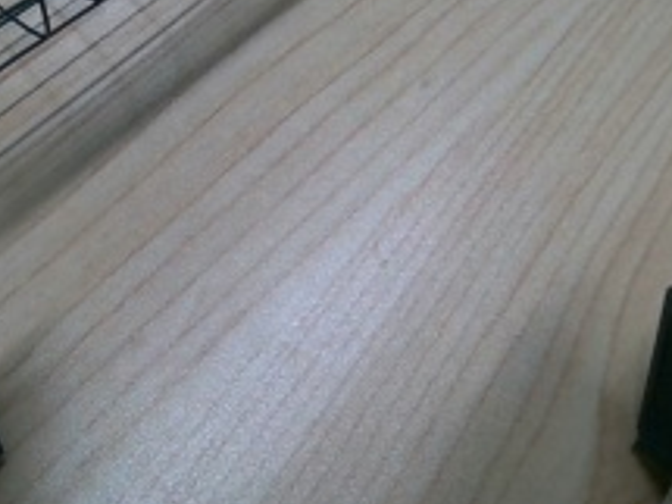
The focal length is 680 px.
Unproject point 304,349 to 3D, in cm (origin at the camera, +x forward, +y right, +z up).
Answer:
(10.5, -0.5, -1.5)

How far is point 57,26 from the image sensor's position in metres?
0.13

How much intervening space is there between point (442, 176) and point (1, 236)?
7.7 cm

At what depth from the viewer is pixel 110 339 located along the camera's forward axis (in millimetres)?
102

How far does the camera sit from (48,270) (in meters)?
0.11

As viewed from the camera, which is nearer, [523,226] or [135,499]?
[135,499]

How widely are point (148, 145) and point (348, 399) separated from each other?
57 millimetres

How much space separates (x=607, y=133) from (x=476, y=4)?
3.8 cm

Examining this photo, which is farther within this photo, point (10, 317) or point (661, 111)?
point (661, 111)

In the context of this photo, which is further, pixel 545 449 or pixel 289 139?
pixel 289 139

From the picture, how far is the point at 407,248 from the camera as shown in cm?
11.6

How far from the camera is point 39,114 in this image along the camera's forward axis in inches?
4.75

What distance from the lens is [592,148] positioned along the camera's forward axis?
0.427ft

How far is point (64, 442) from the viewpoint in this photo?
0.306 ft

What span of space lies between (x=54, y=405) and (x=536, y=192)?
0.09m

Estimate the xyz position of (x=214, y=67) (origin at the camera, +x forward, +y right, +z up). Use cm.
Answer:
(13.0, -2.4, 3.6)

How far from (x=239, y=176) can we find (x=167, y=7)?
4.4 centimetres

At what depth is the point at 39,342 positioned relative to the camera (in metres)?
0.10

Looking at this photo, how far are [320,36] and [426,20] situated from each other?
0.072 ft

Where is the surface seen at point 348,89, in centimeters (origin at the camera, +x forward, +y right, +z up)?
(13.1, 0.2, 3.1)

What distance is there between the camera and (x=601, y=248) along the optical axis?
12.0cm
